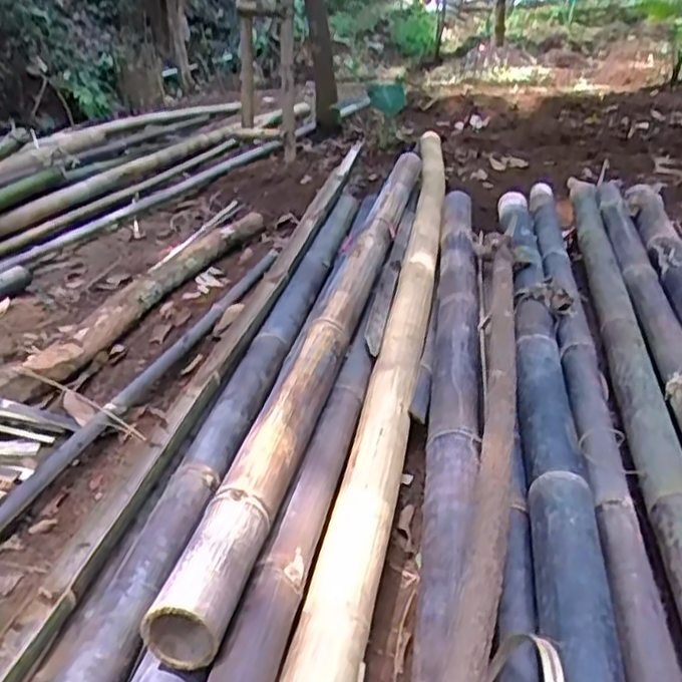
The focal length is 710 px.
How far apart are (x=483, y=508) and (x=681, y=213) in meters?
1.517

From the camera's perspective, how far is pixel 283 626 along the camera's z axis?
2.533 ft

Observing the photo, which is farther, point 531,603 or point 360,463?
point 360,463

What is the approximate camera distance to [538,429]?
1052 millimetres

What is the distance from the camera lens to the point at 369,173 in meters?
2.693

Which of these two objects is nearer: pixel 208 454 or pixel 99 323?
pixel 208 454

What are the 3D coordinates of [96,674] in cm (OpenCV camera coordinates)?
(-24.9, 34.1, 72.8)

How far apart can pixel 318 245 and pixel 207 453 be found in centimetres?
82.5

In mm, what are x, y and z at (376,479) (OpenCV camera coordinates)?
(48, 189, 971)

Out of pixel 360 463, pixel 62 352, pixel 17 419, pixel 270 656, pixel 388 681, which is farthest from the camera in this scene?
pixel 62 352

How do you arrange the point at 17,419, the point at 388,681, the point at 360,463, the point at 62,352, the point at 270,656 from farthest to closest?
the point at 62,352
the point at 17,419
the point at 360,463
the point at 388,681
the point at 270,656

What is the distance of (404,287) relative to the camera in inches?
62.24

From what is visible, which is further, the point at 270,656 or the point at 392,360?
the point at 392,360

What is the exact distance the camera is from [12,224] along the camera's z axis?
2229 mm

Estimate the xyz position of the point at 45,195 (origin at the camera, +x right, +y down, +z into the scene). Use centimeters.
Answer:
(-100.5, -49.6, 242.5)

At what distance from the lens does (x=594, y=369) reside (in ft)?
4.202

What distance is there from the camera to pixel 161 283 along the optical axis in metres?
1.714

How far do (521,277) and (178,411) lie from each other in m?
0.755

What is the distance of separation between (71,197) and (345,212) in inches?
44.98

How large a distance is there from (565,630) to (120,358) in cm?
105.8

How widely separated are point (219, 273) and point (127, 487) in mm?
930

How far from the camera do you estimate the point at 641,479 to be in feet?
3.327

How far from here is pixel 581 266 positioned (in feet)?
6.069
